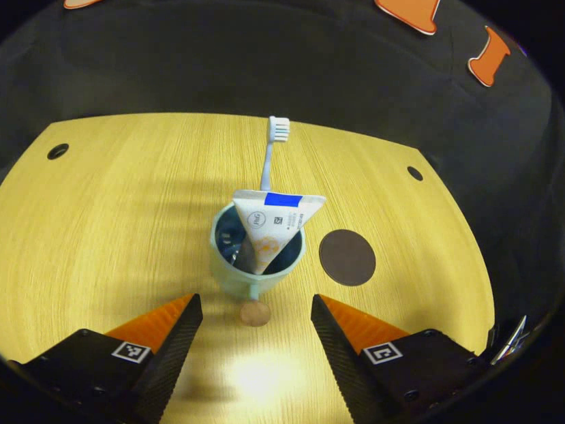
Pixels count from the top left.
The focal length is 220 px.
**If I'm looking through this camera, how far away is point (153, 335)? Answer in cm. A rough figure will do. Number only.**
8

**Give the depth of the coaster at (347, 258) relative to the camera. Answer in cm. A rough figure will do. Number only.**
32

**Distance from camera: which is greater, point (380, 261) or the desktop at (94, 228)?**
point (380, 261)

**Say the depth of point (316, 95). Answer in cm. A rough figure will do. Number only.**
43

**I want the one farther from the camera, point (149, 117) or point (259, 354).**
point (149, 117)

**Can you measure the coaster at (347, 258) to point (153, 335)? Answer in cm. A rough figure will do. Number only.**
29

